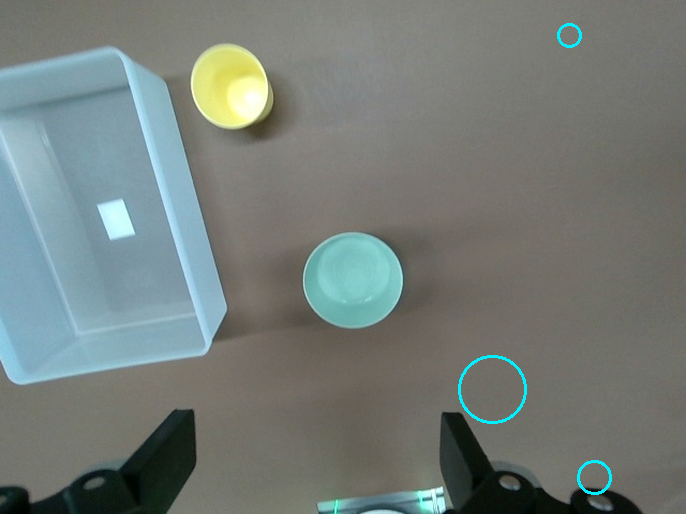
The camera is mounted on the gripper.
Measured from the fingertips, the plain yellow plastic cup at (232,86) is 43 cm away.
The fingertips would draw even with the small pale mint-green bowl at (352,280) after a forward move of 39 cm.
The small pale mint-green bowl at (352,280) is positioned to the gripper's right.
